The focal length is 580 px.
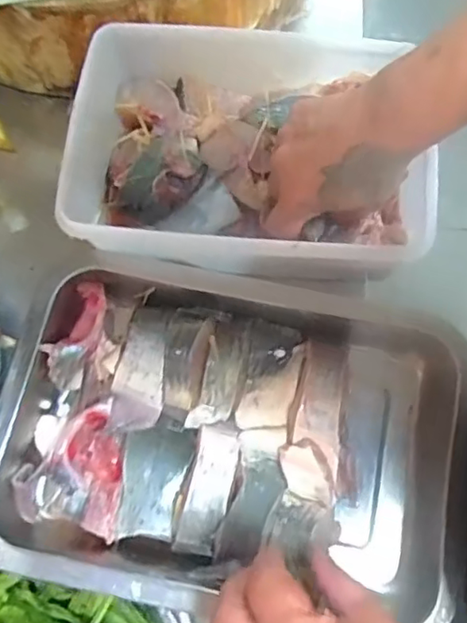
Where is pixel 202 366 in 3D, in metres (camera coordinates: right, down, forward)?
(-0.020, 0.038, 0.420)

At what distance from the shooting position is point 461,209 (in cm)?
125.4

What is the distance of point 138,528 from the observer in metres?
0.401

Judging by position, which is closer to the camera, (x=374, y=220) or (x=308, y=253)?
(x=308, y=253)

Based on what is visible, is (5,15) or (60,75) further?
(60,75)

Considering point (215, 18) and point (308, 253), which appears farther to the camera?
point (215, 18)

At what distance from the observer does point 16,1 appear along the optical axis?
394 millimetres

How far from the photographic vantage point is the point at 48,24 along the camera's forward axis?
415mm

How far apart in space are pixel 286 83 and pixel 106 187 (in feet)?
0.550

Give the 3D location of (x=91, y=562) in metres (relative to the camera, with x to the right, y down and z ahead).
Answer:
(-0.087, 0.156, 0.384)

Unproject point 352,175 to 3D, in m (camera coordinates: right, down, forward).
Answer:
(0.079, -0.091, 0.372)

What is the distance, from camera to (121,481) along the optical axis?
0.405 m

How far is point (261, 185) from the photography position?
45.3 cm

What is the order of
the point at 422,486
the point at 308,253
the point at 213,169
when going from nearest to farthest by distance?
the point at 308,253
the point at 422,486
the point at 213,169

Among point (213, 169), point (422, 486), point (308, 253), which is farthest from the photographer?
point (213, 169)

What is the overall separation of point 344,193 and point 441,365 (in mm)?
150

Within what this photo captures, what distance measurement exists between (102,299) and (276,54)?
22.9 cm

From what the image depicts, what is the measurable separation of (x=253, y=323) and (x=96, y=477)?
0.493 feet

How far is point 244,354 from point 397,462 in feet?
0.449

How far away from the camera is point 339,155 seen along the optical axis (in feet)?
1.209

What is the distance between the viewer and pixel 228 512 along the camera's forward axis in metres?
0.392

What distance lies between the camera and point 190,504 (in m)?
0.396

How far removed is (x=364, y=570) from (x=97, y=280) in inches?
10.87
